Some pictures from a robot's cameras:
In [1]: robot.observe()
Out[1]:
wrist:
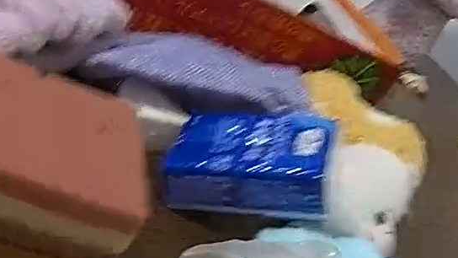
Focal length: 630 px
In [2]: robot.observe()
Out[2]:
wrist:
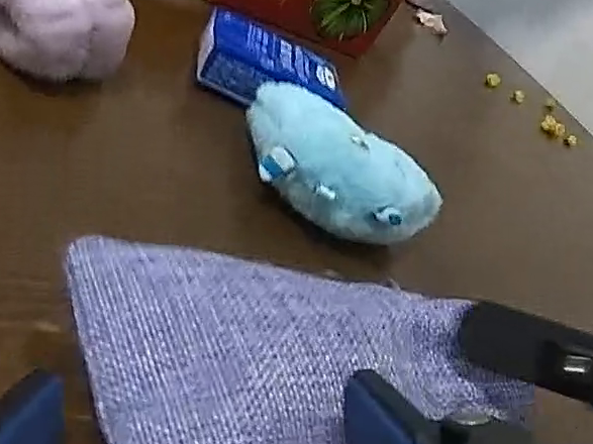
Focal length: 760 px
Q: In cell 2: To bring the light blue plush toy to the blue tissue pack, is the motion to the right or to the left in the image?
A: left
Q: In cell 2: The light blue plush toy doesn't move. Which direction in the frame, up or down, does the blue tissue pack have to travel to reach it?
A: down
